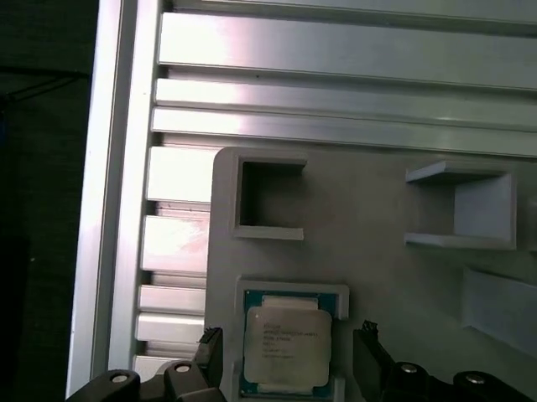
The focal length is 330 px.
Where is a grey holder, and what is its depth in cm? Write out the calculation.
Location: (483, 190)
Opposite edges: (460, 248), (462, 162)
Size in pixels = sqrt((462 - 460)**2 + (248 - 162)**2) = 86 px
Actual size ~ 3.8 cm
Depth = focal length * actual size / size in pixels = 330 * 3.8 / 86 = 14.6 cm
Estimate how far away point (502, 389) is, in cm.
9.6
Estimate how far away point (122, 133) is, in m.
0.193
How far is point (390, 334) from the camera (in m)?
0.181
